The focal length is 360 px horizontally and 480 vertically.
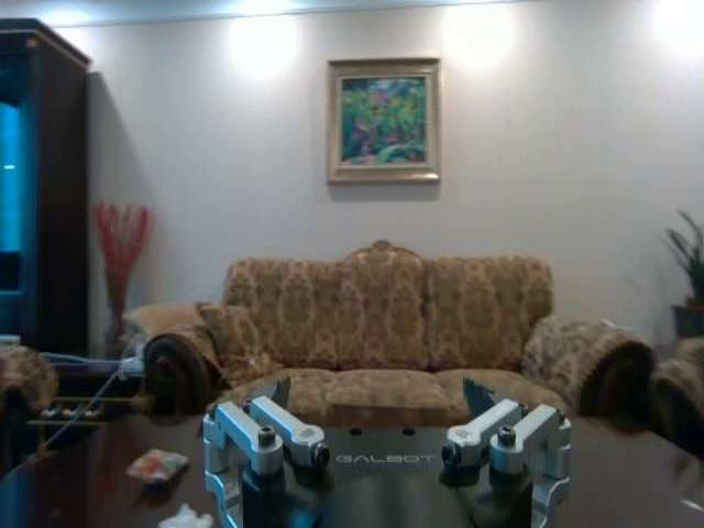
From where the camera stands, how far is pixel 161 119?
261.0 cm

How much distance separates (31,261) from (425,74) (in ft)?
8.803

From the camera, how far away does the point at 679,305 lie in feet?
7.077

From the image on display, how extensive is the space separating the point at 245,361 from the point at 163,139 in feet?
5.187

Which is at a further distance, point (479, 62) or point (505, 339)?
point (479, 62)

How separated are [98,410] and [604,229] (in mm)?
3067

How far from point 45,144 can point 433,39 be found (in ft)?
8.552

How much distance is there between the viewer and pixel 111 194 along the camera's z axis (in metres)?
2.614

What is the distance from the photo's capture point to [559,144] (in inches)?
94.31

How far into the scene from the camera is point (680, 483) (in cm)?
71.7

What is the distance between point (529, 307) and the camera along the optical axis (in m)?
2.060

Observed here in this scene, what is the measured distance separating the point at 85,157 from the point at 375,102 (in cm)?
211.5

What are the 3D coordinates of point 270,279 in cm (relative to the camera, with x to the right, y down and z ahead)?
(-52.3, 5.6, 221.3)

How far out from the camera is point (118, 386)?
1703 mm

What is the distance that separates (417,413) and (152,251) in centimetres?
211.7

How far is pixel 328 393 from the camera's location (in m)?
1.614

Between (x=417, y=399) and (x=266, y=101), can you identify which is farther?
(x=266, y=101)

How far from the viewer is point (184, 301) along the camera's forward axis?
8.343 ft

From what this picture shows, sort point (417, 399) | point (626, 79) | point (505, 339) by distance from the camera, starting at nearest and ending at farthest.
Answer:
1. point (417, 399)
2. point (505, 339)
3. point (626, 79)

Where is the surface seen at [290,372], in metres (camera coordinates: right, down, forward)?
(-0.348, 0.429, 1.954)

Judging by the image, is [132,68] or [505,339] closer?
[505,339]

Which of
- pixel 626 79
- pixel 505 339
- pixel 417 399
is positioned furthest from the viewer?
pixel 626 79

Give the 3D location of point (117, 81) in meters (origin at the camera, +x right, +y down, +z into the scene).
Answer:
(-1.762, -1.034, 2.636)
